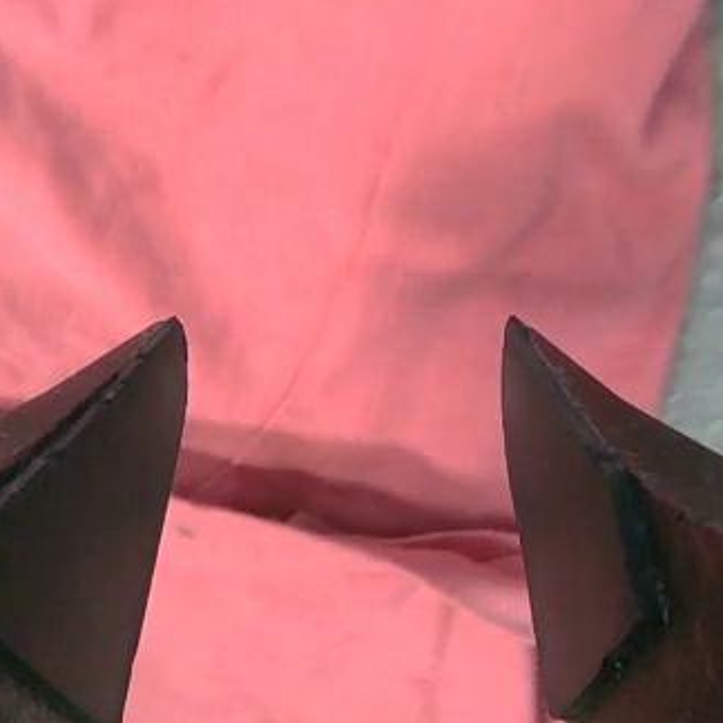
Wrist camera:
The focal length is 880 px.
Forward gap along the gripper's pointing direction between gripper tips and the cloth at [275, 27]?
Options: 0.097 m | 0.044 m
0.097 m
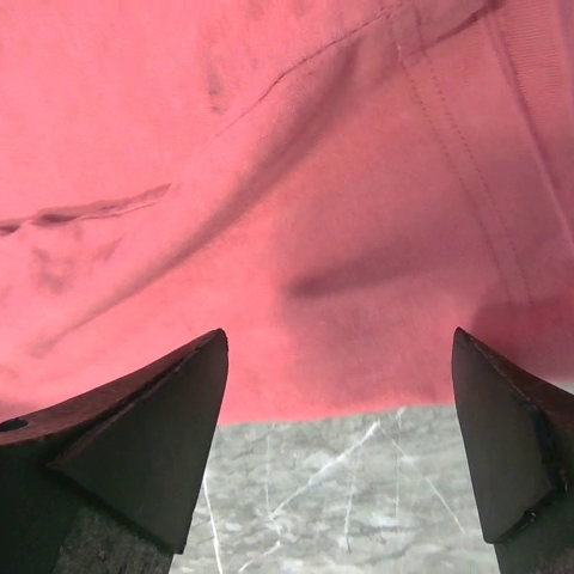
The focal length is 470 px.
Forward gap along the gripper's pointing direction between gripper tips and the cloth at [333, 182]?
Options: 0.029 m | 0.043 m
0.043 m
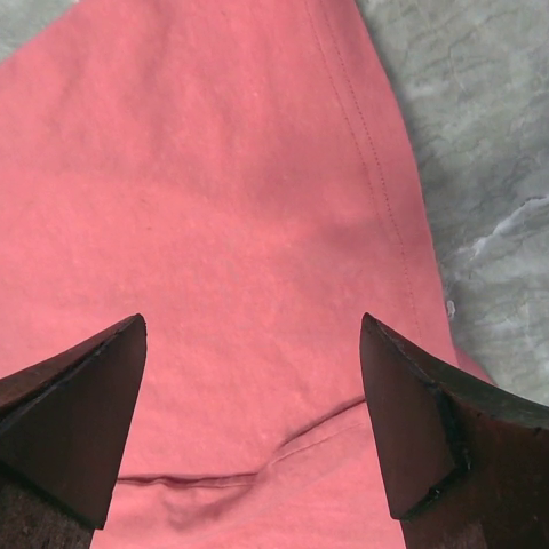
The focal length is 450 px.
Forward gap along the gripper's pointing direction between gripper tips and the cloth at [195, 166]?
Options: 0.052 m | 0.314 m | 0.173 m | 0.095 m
0.095 m
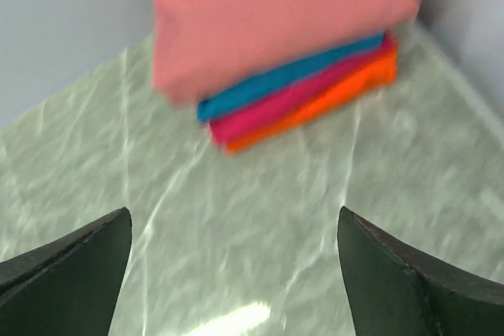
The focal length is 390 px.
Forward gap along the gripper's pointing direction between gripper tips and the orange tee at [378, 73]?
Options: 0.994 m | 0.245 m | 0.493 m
0.245 m
